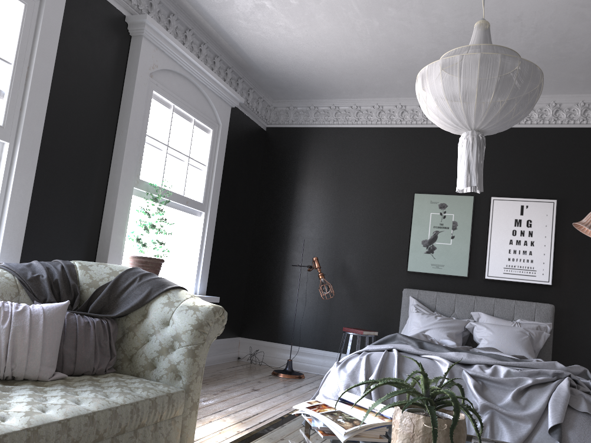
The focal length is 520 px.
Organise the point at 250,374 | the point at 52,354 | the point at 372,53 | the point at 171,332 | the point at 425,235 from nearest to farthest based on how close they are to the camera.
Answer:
the point at 52,354, the point at 171,332, the point at 372,53, the point at 250,374, the point at 425,235

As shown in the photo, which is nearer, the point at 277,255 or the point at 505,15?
the point at 505,15

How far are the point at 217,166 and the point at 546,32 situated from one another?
3846mm

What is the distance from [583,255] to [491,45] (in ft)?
13.5

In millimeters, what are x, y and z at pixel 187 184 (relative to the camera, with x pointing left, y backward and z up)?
(1226, -5950, 425)

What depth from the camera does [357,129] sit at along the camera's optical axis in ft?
24.7

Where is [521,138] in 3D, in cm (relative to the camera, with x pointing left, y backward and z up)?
(-291, -675, 107)

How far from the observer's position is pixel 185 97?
580 cm

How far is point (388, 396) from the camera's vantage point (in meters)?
1.68

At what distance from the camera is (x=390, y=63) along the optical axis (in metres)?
6.27

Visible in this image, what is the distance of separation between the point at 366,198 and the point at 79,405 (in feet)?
17.7

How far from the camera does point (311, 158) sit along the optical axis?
7.71 m

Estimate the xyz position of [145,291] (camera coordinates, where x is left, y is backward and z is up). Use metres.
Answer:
(1.02, -3.53, -0.48)

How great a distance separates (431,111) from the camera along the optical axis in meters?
3.37

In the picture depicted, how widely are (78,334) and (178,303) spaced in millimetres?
645

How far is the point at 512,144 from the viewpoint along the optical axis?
22.2 ft

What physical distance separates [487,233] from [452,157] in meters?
1.12

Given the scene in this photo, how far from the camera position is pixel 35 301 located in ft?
10.3

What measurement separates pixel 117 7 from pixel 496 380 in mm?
4565

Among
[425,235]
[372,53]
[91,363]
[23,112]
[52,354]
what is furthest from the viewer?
[425,235]

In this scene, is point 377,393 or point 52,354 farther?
point 377,393

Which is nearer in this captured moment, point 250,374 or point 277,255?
point 250,374

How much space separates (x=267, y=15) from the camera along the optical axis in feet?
18.0
